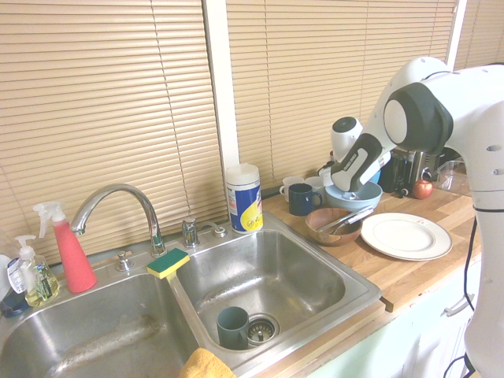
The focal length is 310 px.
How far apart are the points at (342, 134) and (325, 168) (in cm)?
16.9
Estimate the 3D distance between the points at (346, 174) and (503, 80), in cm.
40.2
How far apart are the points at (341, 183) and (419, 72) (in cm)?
36.4
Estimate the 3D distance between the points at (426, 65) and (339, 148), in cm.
38.7
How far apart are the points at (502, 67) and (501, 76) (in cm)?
2.5
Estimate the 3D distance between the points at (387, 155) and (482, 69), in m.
0.398
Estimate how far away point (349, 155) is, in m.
0.756
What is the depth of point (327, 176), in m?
1.015
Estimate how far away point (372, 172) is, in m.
0.834
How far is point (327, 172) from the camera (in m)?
1.009
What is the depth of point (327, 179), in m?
1.029
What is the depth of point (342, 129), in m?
0.857
